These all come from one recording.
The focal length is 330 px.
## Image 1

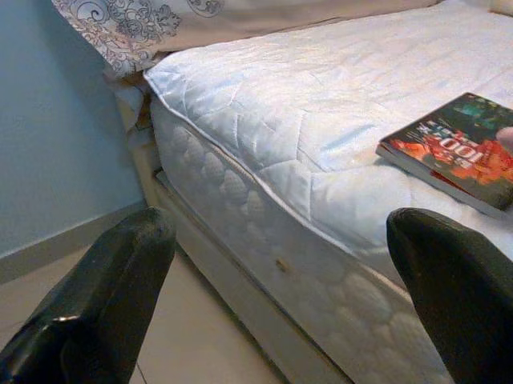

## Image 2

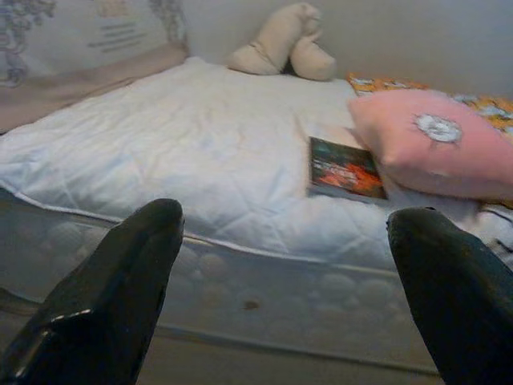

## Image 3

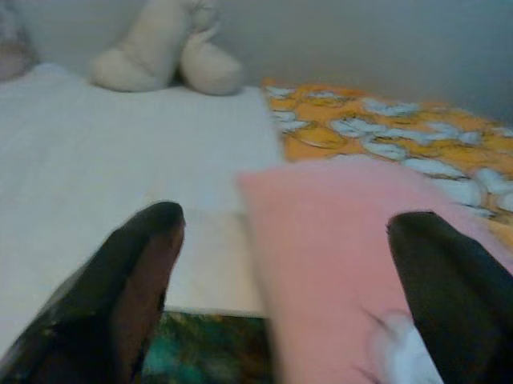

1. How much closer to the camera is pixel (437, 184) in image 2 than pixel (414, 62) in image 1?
12.1 cm.
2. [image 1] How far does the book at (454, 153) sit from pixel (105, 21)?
70.7 cm.
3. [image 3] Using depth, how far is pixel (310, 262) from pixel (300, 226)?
4.7 cm.
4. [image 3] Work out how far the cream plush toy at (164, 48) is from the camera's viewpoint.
95.6 cm.
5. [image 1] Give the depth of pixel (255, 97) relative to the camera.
54.1 cm.
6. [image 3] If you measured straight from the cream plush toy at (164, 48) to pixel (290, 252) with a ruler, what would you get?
87.7 cm.
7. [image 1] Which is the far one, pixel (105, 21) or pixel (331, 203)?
Pixel (105, 21).
